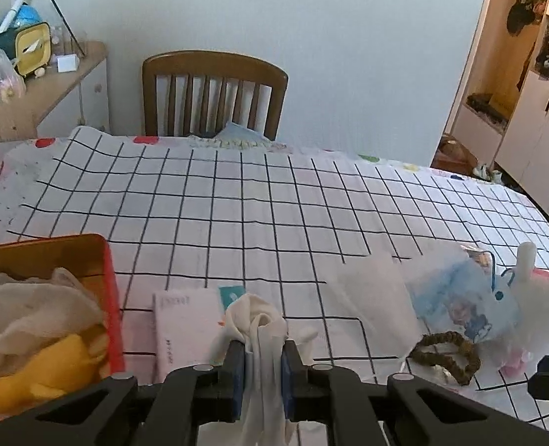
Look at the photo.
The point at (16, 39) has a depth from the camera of 66.8 cm.
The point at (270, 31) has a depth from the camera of 109.9 cm.
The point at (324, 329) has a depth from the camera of 34.0 cm.
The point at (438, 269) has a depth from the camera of 38.2 cm.
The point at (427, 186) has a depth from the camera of 61.6 cm.
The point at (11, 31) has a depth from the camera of 67.5 cm.
